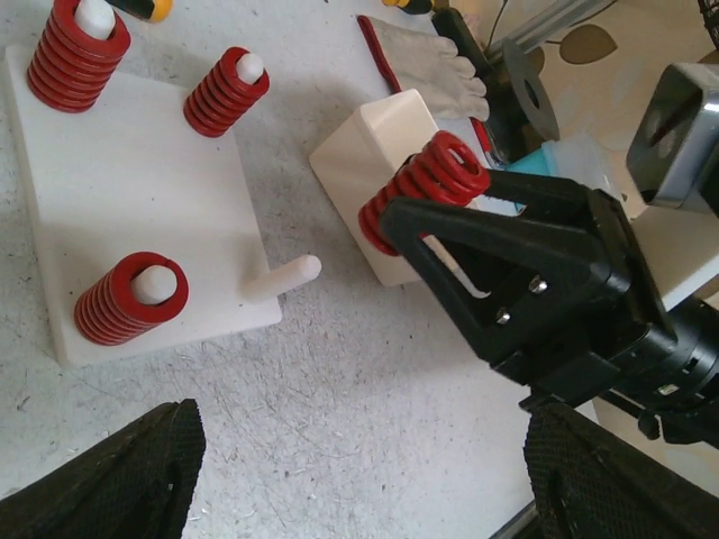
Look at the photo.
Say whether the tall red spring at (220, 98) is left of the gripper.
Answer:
Yes
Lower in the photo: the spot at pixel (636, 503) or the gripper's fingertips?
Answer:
The spot at pixel (636, 503)
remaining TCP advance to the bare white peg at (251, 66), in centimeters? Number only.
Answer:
19.5
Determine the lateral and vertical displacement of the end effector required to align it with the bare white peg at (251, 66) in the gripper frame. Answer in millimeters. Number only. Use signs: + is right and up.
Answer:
[-67, 71]
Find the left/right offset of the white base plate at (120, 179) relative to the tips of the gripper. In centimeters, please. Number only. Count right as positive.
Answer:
-13.2
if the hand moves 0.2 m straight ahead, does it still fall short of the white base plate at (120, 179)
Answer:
No
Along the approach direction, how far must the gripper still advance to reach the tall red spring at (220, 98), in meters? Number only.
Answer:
0.195
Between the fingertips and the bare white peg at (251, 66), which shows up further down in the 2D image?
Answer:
The fingertips
